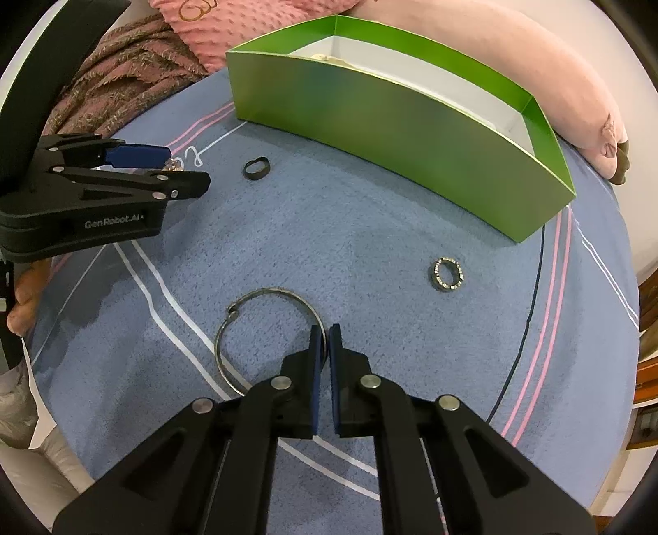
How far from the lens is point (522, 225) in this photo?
0.483 feet

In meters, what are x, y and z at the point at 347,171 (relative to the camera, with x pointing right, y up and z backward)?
(0.016, 0.071, -0.175)

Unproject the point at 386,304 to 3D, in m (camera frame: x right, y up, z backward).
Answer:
(0.035, -0.020, -0.139)

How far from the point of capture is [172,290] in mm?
132

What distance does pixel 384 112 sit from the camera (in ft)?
0.443

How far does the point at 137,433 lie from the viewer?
0.310ft

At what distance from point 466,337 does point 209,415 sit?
142 mm

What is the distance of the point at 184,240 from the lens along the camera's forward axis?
0.145m

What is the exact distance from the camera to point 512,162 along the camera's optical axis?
11.4 cm

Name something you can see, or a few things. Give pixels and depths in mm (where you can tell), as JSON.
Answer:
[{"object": "studded silver ring", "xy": [447, 275]}, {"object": "long pink cushion", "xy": [535, 82]}, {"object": "black ring", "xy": [257, 168]}, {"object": "thin silver bangle", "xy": [230, 329]}, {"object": "open green box", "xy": [411, 136], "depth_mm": 142}]

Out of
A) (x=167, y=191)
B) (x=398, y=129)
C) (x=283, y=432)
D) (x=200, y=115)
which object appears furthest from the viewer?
(x=200, y=115)

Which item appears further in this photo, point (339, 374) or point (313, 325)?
point (313, 325)

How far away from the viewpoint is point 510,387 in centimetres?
12.1

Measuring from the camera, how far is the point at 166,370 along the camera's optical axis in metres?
0.114

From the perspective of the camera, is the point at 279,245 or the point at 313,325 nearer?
the point at 313,325

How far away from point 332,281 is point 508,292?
129mm

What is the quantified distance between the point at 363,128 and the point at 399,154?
0.031 m

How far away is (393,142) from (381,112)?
24 millimetres
